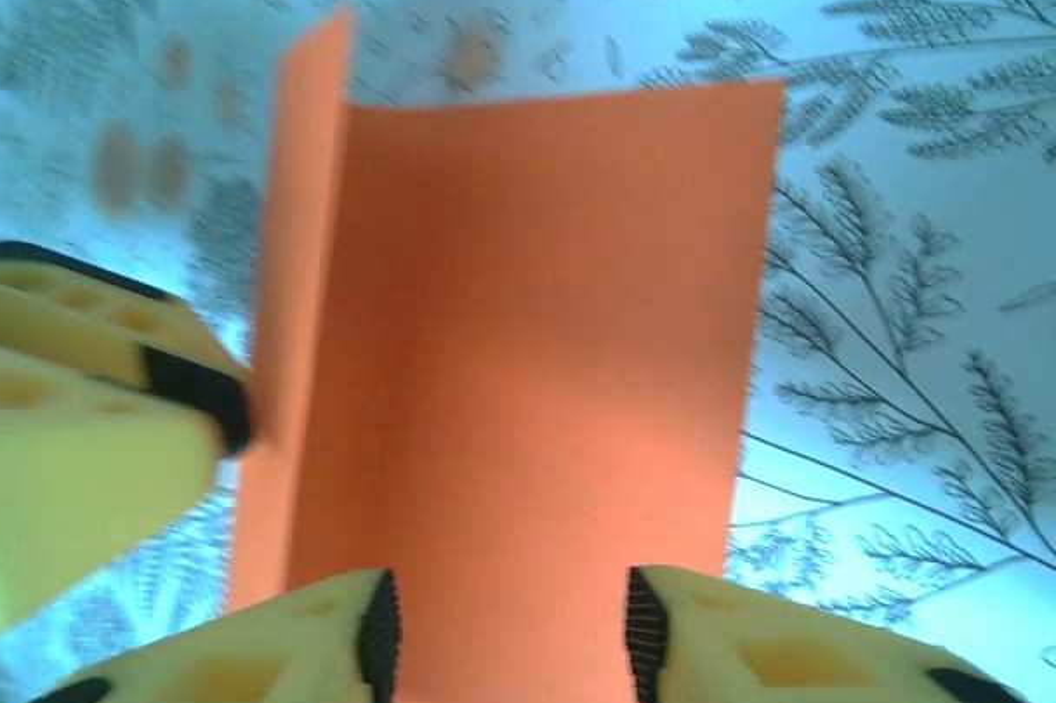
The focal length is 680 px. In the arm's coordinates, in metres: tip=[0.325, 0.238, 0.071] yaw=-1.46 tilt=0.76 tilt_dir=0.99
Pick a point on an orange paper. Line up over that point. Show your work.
Orange paper: at (506, 318)
Where the gripper would land: (676, 511)
Offset right in the picture ≈ -0.041 m
Offset up in the picture ≈ 0.042 m
Picture right, in the arm's axes = (cos(yaw), sin(yaw)) = (cos(-1.46), sin(-1.46)) = (0.111, -0.994)
Picture up, in the arm's axes = (-sin(yaw), cos(yaw)) = (0.994, 0.111)
Move = offset right · picture right + offset up · picture up = -0.041 · (0.111, -0.994) + 0.042 · (0.994, 0.111) = (0.037, 0.045) m
Target = tip + move = (0.325, 0.238) + (0.037, 0.045) = (0.362, 0.283) m
Distance to move = √(0.037² + 0.045²) = 0.058 m
Lined up already (within 0.02 m)? 0.058 ≥ 0.02, so no
